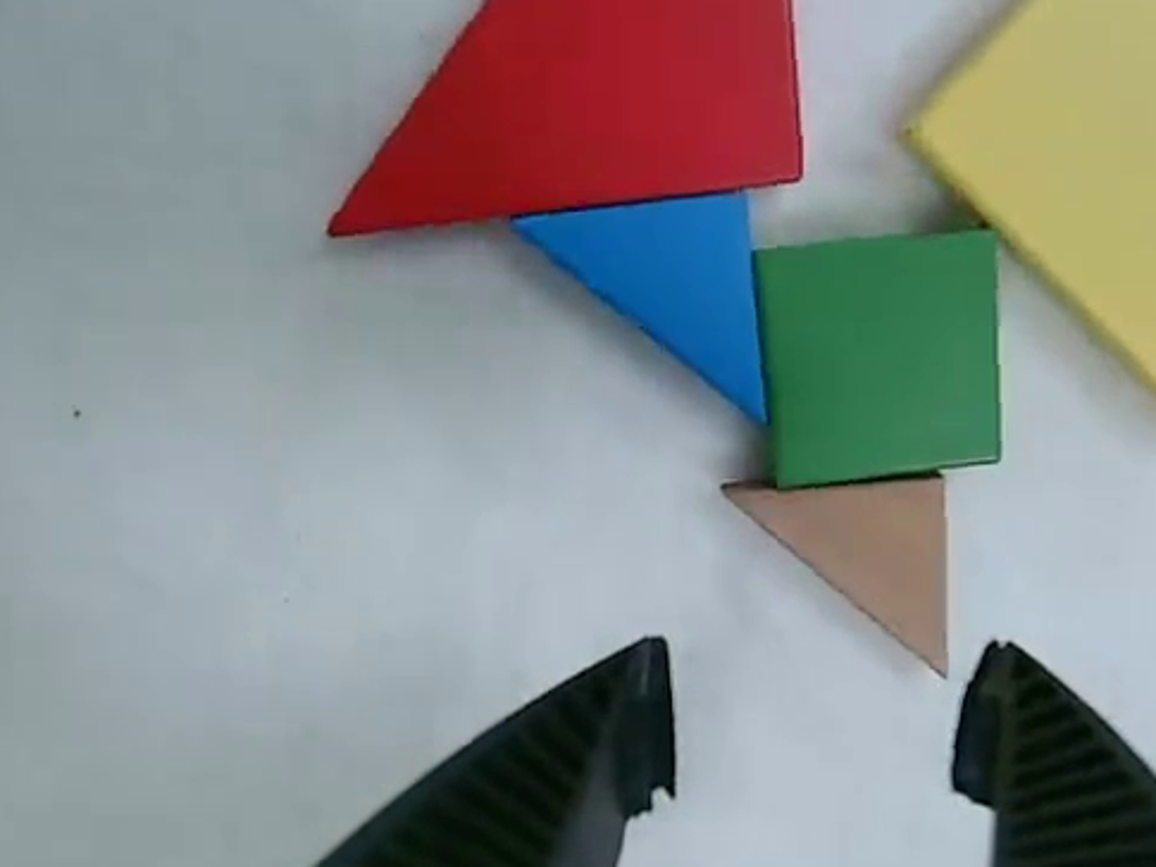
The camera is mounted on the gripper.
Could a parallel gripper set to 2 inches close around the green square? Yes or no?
yes
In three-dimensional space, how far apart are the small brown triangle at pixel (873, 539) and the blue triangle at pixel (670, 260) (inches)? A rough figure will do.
approx. 2 inches
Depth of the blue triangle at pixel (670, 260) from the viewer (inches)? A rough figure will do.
approx. 6 inches
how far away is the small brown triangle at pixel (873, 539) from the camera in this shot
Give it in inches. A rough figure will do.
approx. 6 inches
